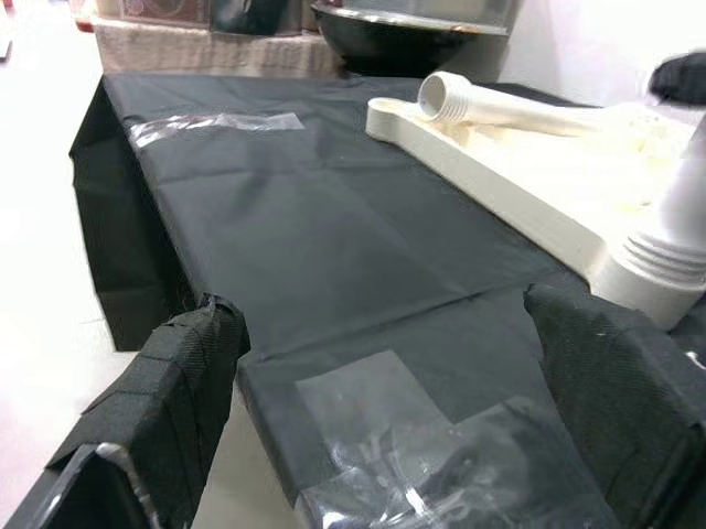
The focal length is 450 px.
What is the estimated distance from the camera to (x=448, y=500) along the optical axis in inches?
6.45

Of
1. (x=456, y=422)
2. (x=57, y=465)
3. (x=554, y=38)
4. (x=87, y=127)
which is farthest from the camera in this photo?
(x=554, y=38)

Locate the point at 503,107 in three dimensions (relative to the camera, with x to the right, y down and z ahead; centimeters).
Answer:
(15.0, -16.0, 45.1)

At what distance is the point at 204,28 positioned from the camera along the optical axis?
37.52 inches

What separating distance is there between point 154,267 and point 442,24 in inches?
25.74

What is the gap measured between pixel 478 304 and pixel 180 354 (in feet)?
0.70

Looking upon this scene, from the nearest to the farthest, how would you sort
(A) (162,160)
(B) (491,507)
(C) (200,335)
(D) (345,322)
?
(C) (200,335) → (B) (491,507) → (D) (345,322) → (A) (162,160)

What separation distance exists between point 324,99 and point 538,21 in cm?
57.1

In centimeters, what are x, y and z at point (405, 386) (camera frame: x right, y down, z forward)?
(2.3, 5.6, 20.5)

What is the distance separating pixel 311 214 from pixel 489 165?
0.16 m

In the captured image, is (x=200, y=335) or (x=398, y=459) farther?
(x=398, y=459)

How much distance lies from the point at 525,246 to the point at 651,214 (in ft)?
0.29

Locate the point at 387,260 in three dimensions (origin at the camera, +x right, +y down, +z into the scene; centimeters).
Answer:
(2.0, -0.3, 28.6)

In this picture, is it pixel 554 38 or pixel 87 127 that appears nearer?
pixel 87 127

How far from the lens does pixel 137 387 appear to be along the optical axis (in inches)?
2.63

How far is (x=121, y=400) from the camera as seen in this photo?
0.07 metres

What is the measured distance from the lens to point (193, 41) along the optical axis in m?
0.94

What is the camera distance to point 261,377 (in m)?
0.20

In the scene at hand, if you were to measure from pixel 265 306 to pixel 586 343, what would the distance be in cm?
17.8

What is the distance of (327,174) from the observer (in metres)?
0.38

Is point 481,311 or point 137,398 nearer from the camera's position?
point 137,398

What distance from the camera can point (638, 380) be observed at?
6.9cm

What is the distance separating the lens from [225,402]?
89 millimetres
